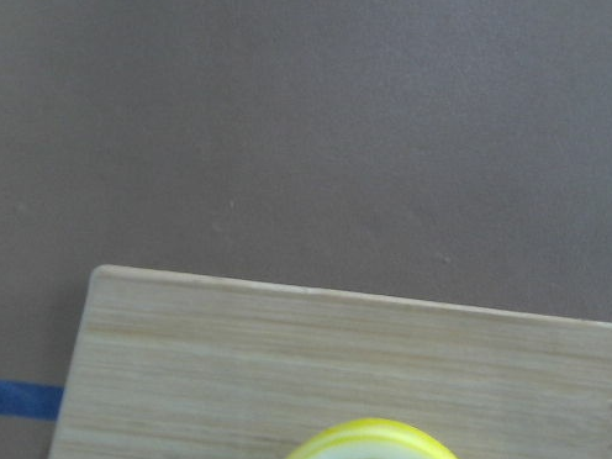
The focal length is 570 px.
Distance of point (349,124) from camera < 8 centimeters? Write 1 for yes and 0 for no.
0
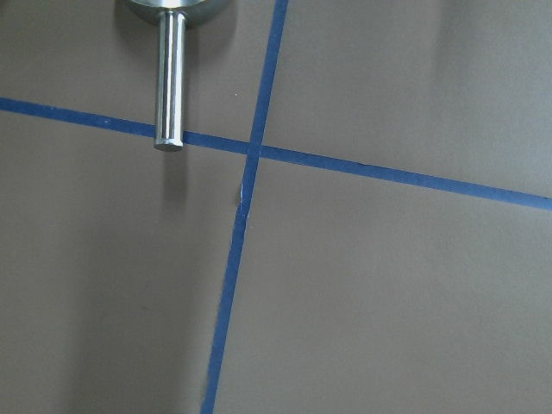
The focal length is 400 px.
Distance of point (84,379) from camera < 13 centimeters? Write 1 for yes and 0 for no.
0
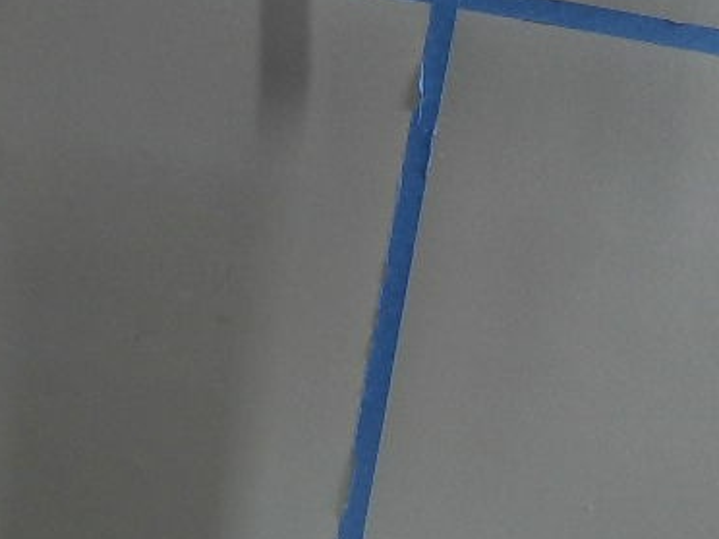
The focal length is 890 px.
Distance of point (229,321) from camera < 14 centimeters? Write 1 for yes and 0 for no.
0
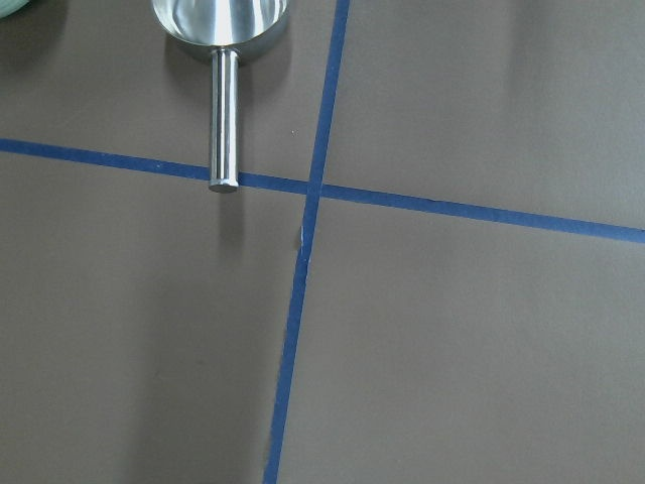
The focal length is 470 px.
Distance of point (260,429) from camera < 50 centimeters? Write 1 for yes and 0 for no.
1
